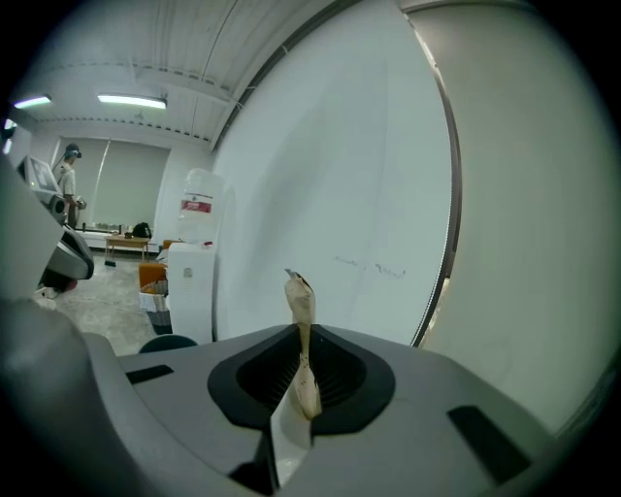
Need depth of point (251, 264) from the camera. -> About 0.497m
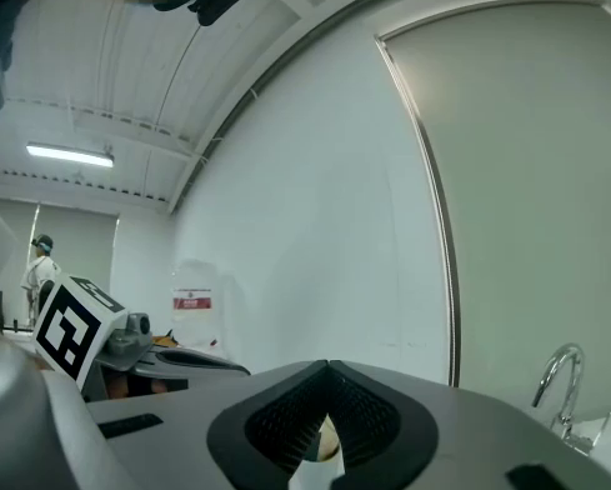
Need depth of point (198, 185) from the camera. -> About 2.388m
